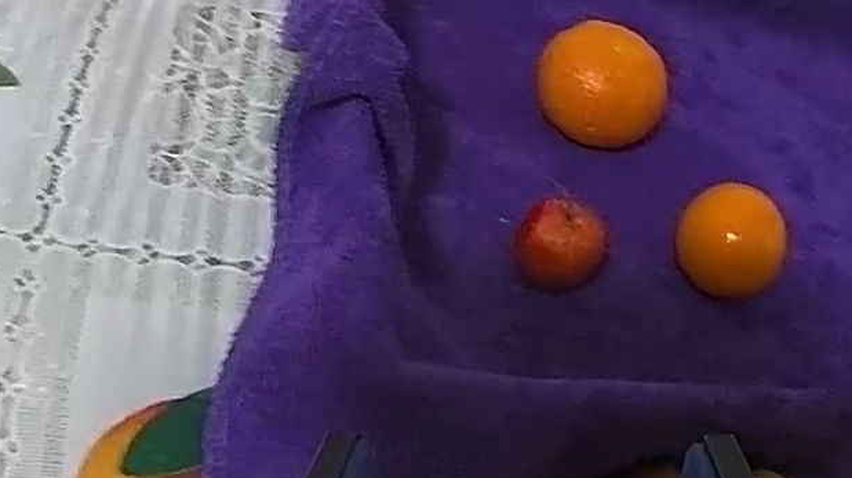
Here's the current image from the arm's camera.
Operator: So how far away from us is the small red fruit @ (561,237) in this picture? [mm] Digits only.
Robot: 210
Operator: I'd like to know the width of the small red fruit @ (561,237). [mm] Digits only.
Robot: 24
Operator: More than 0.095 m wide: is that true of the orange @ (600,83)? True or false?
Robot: False
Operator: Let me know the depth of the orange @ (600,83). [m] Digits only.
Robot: 0.243
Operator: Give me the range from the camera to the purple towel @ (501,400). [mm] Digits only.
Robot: 155
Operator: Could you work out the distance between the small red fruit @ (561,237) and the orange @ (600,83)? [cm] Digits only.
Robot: 5.8
